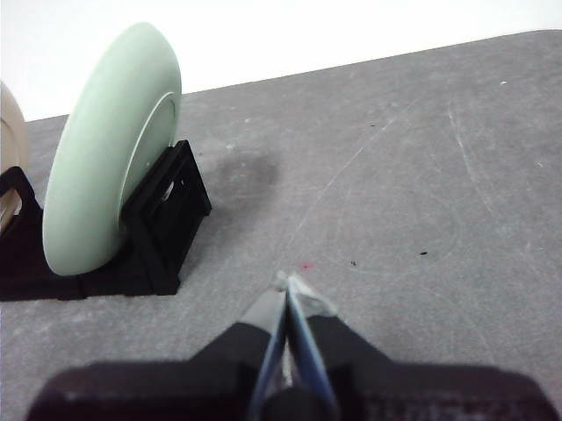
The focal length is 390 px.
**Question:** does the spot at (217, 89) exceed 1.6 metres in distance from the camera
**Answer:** No.

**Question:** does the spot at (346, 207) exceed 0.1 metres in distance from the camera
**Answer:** Yes.

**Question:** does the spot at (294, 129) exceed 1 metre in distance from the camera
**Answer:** No.

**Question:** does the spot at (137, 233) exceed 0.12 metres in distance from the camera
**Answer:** Yes.

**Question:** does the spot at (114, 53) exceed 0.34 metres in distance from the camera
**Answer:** No.

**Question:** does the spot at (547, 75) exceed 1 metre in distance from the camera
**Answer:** No.

